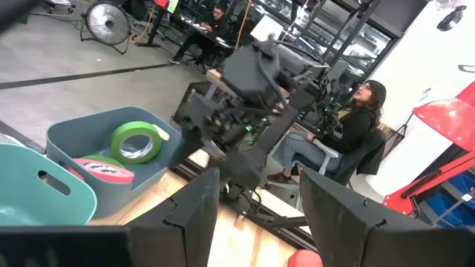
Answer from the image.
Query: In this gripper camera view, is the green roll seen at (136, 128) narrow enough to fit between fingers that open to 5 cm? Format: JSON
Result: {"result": false}
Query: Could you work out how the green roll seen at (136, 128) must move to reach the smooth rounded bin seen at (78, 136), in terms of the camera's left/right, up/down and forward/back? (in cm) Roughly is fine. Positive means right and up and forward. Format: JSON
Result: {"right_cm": -10, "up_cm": -2, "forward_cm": -6}
